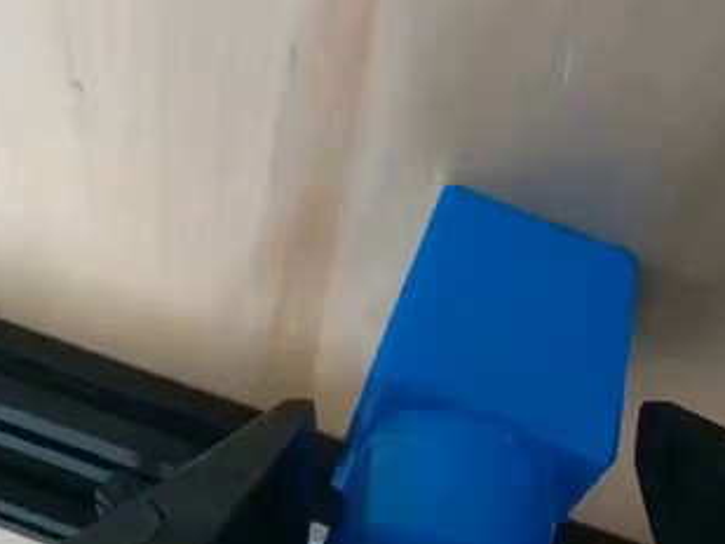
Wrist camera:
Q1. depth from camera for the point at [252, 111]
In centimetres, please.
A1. The camera is 11.6 cm from the point at [252, 111].

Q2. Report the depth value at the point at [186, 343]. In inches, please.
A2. Roughly 6.4 in.

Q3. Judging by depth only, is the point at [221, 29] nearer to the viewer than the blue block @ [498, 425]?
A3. Nope

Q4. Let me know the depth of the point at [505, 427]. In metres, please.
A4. Estimated at 0.086 m.

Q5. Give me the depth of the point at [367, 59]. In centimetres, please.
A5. 10.4 cm.

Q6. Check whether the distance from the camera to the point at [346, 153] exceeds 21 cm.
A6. Nope

